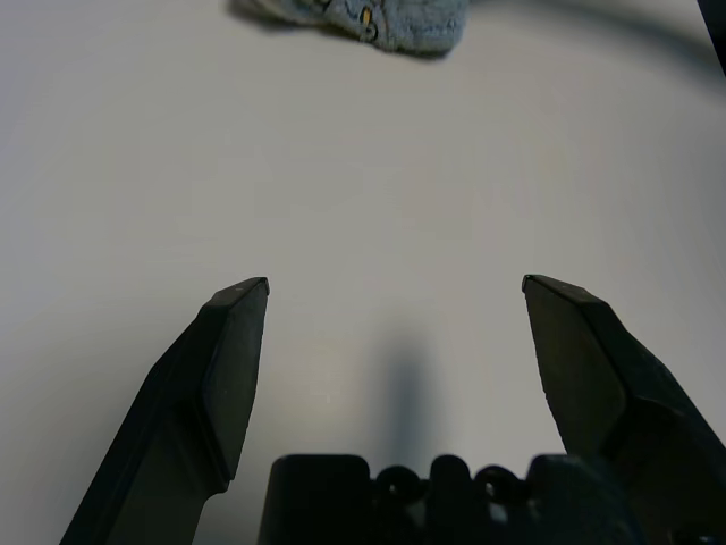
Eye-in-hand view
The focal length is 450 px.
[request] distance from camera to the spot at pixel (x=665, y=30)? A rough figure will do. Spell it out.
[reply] three hundred seventy-eight millimetres
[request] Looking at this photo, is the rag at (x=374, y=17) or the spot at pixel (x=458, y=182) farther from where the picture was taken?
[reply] the rag at (x=374, y=17)
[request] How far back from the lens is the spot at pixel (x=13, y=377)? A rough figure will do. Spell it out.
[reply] one hundred forty-four millimetres
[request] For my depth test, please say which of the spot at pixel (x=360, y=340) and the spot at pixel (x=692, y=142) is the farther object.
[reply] the spot at pixel (x=692, y=142)
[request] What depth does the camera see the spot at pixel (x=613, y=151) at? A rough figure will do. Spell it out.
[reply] two hundred eighty-three millimetres
